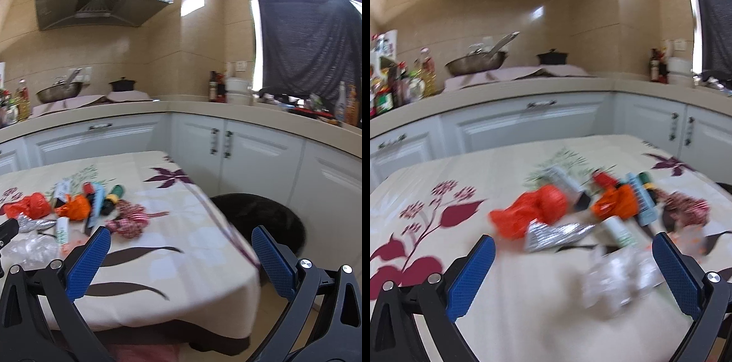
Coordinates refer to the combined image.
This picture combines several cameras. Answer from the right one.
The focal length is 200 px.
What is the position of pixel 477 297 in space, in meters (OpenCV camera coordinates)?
(-0.072, 0.108, 0.150)

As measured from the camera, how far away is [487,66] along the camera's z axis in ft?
2.412

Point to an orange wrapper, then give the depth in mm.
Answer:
(614, 204), 223 mm

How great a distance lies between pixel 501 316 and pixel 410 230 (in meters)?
0.204

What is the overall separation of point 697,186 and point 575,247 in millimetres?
256

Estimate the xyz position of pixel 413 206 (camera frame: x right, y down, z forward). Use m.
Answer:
(-0.256, 0.044, 0.291)

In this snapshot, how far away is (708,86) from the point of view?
0.783 metres

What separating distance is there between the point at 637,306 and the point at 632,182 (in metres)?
0.175

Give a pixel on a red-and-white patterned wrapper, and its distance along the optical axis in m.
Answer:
(687,208), 0.207 m

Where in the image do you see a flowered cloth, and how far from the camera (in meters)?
[411, 191], 0.339 meters

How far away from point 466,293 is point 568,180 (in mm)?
209

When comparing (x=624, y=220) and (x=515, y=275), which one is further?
(x=624, y=220)

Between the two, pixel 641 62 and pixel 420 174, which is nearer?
pixel 420 174

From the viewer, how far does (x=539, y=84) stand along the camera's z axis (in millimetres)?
682

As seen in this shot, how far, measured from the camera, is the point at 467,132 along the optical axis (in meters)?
0.648

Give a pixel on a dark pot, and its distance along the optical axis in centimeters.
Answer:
(552, 56), 91.2 centimeters

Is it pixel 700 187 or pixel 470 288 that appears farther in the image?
pixel 700 187

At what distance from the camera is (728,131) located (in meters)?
0.448

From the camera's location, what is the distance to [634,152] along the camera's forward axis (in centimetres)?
42.4

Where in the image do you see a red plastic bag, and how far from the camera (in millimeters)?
(535, 210), 211 millimeters

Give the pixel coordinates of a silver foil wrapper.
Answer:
[554, 236]

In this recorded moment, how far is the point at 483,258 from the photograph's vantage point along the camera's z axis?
0.099 m

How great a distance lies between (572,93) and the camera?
2.553 ft
